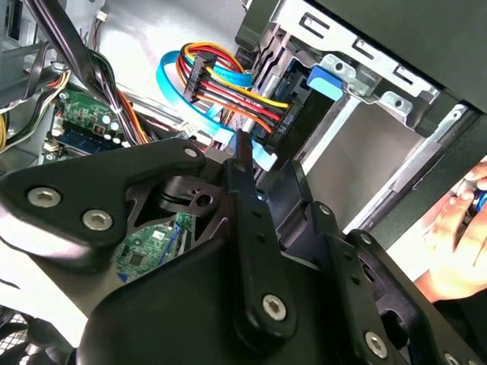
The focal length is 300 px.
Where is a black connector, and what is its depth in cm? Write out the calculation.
Location: (205, 60)
Endpoints: (186, 98), (208, 53)
Size in pixels = √((208 − 186)² + (98 − 53)²) = 50 px
Actual size ≈ 2.4 cm
Distance from the camera = focal length × actual size / size in pixels = 300 × 2.4 / 50 = 14.4 cm
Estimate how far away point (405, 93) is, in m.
0.140
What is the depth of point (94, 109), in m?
0.290
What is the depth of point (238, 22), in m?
0.267
